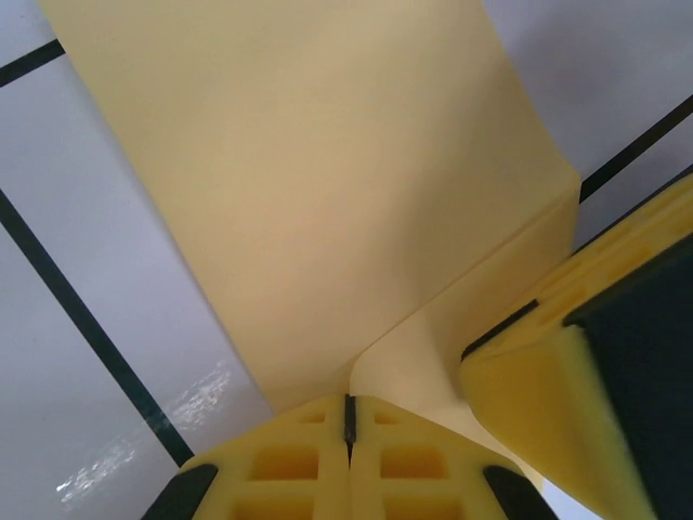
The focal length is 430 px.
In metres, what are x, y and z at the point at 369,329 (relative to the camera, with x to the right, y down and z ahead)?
(0.006, 0.016, 0.099)

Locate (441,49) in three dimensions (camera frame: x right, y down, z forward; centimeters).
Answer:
(2.5, -5.5, 11.0)

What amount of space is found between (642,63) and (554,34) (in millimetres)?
27

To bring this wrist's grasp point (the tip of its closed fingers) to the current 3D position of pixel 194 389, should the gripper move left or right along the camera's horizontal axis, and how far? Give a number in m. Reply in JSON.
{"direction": "left", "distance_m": 0.034}

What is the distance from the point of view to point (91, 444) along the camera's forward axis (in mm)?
88

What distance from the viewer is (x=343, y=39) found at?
0.107 m

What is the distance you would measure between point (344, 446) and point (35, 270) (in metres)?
0.075

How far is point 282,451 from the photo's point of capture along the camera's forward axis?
0.233ft

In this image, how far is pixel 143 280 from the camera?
0.307ft

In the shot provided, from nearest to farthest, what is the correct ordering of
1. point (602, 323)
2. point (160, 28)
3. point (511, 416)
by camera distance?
point (602, 323) → point (511, 416) → point (160, 28)

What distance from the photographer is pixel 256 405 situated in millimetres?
94

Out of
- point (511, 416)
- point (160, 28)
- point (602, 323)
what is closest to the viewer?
point (602, 323)

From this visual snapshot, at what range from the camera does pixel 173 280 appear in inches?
3.72

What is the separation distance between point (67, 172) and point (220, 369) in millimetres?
55

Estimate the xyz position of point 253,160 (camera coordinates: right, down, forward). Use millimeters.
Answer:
(-21, -24, 100)

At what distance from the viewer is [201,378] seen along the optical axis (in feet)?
0.305

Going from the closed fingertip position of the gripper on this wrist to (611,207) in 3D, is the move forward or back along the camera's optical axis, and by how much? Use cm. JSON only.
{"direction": "forward", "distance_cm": 1.9}

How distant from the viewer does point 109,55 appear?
0.098 m

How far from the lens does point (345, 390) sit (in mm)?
97

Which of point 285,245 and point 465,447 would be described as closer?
point 465,447

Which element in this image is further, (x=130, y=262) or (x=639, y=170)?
(x=639, y=170)

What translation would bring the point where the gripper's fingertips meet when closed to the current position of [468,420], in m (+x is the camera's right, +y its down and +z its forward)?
(0.028, 0.003, 0.006)

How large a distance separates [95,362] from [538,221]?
0.356 feet

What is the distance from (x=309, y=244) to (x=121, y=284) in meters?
0.042

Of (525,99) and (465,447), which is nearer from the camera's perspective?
(465,447)

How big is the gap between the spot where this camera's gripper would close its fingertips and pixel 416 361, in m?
0.020

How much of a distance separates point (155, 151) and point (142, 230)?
0.060ft
